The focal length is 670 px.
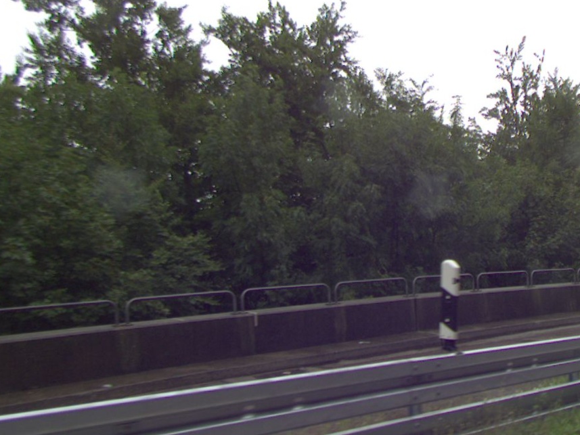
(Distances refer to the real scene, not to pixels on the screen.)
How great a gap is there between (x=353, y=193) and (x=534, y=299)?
5.49 metres

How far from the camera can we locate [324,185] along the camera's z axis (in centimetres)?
1896

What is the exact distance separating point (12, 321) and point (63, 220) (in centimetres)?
220

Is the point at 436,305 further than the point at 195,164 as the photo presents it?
No

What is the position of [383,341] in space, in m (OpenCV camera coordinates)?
(1.79, 2.29, 12.63)

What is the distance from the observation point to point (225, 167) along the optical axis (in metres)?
21.0

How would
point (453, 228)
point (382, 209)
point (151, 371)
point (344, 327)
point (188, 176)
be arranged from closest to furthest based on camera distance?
point (151, 371), point (344, 327), point (382, 209), point (453, 228), point (188, 176)

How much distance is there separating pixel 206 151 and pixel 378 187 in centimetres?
509

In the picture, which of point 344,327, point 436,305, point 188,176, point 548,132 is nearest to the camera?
point 344,327

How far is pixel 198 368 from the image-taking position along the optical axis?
10.9 meters

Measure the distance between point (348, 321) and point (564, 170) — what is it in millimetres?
16475

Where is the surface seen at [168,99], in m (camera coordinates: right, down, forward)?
(-3.87, -3.74, 23.27)

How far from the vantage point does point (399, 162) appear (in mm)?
18965

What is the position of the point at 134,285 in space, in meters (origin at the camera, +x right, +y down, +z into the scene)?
(-3.16, 1.37, 14.56)

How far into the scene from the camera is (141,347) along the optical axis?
10.8 m

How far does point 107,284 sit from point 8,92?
14.5 metres

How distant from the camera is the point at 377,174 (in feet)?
61.5

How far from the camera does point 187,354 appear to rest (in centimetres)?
1120

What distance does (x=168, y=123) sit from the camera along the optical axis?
932 inches

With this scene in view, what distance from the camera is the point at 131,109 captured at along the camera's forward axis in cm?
1907

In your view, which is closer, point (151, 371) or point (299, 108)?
point (151, 371)

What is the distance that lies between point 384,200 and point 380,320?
5920mm
